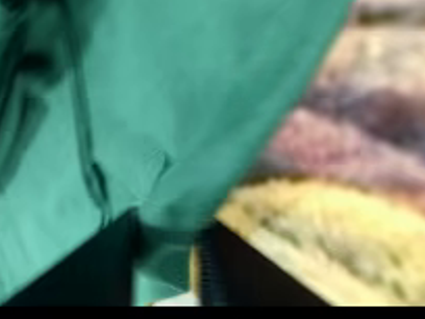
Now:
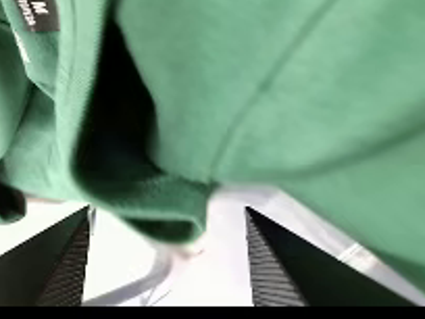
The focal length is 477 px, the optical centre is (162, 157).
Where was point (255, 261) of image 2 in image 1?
moved
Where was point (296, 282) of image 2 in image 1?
on the gripper
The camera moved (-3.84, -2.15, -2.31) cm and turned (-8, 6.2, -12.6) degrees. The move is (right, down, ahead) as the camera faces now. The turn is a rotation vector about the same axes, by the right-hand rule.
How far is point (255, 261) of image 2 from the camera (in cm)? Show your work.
Match in image 1: it moved, so can't triangulate
Estimated depth ≈ 17.7 cm
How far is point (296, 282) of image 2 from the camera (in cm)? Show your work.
Match in image 1: it moves with the camera, so can't triangulate
Estimated depth ≈ 13.9 cm
